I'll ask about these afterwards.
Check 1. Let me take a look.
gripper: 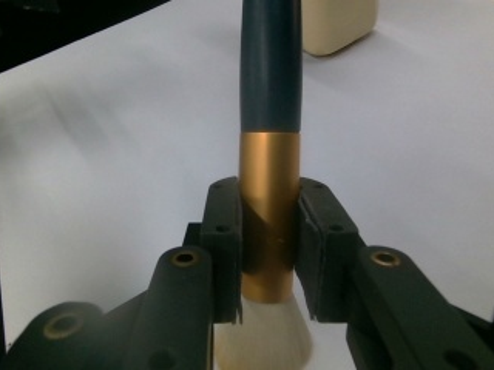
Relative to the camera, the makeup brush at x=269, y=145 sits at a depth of 8 cm.
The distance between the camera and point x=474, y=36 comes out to 31 cm.
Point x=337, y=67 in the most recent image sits 31 cm from the camera.
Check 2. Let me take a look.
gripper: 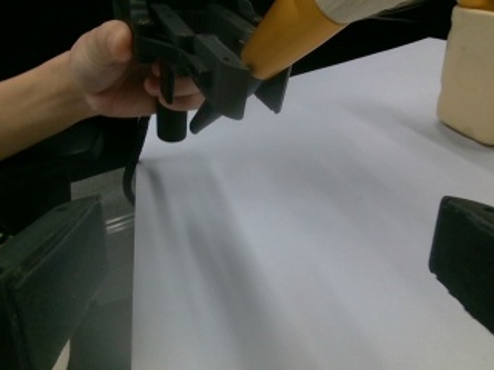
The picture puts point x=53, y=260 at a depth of 6 cm.
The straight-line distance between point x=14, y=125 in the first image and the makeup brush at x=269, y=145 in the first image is 39 cm.
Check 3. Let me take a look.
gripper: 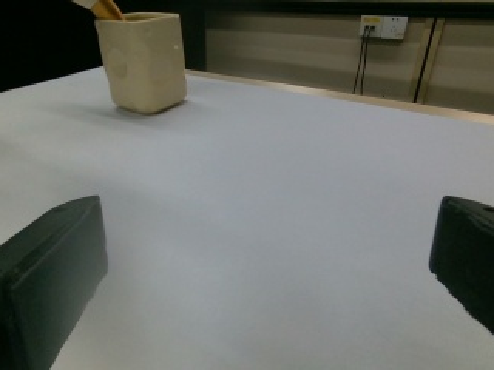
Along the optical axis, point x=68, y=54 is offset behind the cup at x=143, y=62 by 54 cm.
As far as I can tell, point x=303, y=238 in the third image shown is 22 cm from the camera.
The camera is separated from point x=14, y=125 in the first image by 36 cm.
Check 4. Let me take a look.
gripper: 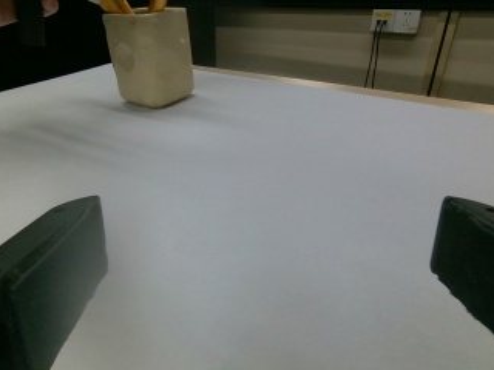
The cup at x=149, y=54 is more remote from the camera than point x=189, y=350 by 23 cm.
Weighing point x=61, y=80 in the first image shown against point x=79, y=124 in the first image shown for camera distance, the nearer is point x=79, y=124 in the first image shown.
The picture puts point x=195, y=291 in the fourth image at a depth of 17 cm.
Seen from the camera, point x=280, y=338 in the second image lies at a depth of 19 cm.
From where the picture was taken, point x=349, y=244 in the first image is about 7 cm away.
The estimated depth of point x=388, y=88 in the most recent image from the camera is 142 cm.
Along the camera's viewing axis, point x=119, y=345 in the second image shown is 21 cm out.
